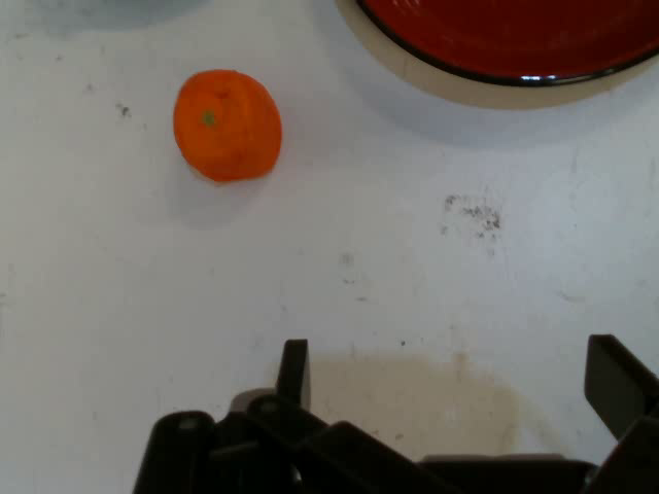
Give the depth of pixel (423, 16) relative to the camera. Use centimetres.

37.7

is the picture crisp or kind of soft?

it's a bit soft and grainy, but things are still easy to make out.

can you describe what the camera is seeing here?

the camera is looking down at a scuffed white surface with a small orange citrus fruit, like a mandarin, on the left. part of a shiny red dish with a dark rim shows at the top right. the black gripper's fingers are at the bottom of the view.

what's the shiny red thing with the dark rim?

a red plate or shallow dish

